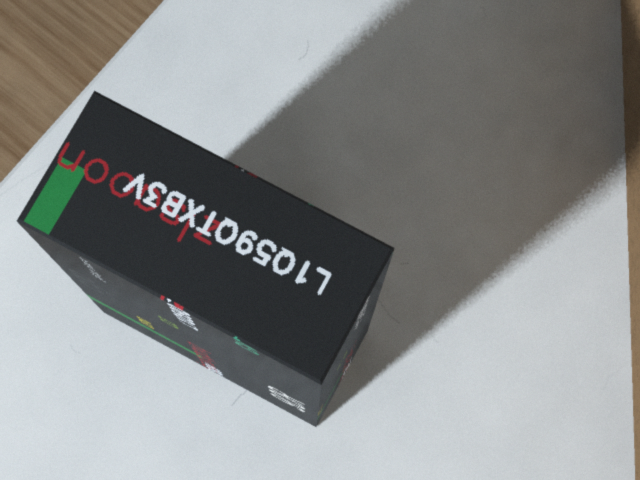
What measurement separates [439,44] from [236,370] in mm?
158

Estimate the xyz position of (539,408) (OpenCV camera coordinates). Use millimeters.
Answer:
(77, 59, 479)

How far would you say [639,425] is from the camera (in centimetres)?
47.0

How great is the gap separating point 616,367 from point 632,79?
103 millimetres

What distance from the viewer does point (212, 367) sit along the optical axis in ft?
1.52

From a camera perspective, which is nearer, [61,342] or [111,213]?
[111,213]

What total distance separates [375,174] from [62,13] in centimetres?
97.0

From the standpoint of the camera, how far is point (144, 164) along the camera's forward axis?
0.34 meters

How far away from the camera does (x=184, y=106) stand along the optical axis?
50.0 cm

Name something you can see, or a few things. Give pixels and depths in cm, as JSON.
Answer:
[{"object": "box", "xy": [208, 257], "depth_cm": 33.5}]

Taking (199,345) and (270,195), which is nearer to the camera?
(270,195)

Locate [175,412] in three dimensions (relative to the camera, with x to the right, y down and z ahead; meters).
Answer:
(-0.051, 0.060, 0.478)

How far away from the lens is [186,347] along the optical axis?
1.437ft

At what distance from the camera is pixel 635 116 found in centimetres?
48.4

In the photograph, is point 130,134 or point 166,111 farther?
point 166,111

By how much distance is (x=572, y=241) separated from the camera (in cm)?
49.2

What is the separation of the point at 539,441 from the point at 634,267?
70 millimetres

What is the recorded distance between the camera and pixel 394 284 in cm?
48.8
